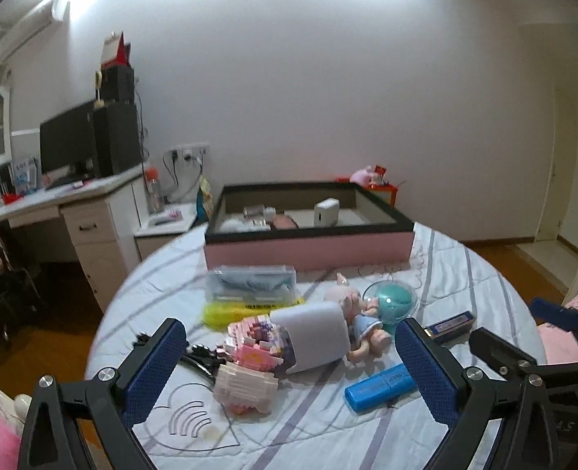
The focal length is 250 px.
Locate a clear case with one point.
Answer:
(253, 285)

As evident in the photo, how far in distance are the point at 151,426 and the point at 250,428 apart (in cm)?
7.4

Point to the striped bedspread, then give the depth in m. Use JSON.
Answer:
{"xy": [294, 449], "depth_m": 0.119}

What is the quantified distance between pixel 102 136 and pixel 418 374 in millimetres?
1362

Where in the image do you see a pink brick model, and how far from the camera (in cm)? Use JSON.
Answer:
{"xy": [253, 358], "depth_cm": 15.9}

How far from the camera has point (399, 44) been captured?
3.812 feet

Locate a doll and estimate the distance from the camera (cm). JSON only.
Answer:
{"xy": [360, 317], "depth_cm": 20.2}

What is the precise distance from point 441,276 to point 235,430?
0.30 metres

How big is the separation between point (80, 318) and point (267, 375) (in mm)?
1599

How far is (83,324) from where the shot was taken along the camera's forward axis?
1038 millimetres

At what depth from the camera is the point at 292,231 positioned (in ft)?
0.98

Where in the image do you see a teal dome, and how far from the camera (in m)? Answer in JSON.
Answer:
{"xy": [393, 301], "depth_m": 0.223}

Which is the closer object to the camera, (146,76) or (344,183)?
(344,183)

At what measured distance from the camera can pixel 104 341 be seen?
0.19 meters

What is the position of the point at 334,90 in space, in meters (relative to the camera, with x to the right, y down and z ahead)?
(0.260, -0.840, 1.279)

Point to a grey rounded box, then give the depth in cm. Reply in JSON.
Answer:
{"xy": [315, 338], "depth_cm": 17.3}

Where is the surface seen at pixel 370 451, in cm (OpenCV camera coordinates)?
(5.4, 14.0, 11.3)

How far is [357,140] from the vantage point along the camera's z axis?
4.671 feet

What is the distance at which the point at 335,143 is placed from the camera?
1.42 metres

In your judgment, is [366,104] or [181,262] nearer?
[181,262]

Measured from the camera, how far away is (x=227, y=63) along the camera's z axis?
3.736 feet

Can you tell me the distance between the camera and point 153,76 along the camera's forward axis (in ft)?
3.58

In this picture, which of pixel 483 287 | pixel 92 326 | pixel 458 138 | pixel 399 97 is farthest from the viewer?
pixel 458 138
